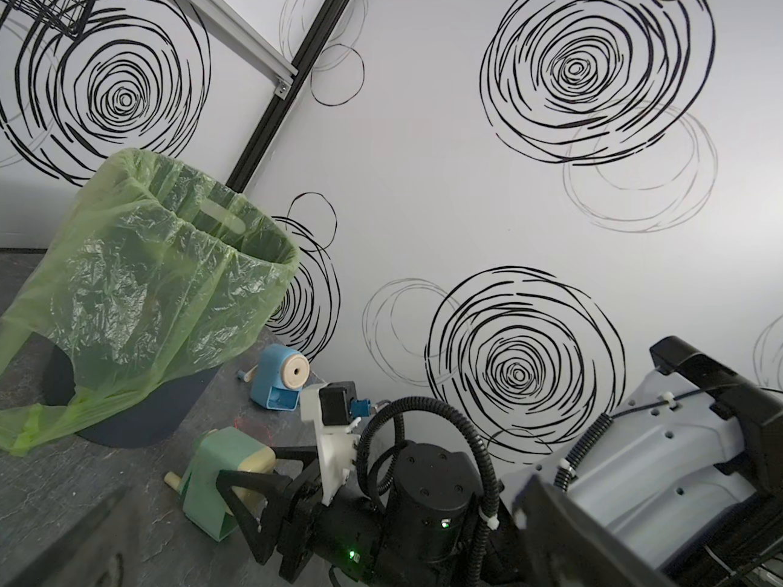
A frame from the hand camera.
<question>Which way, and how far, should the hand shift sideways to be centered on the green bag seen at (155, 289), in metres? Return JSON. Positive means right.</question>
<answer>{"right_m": -0.139}</answer>
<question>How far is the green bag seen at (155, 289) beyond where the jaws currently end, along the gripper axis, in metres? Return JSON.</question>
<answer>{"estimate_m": 0.220}</answer>
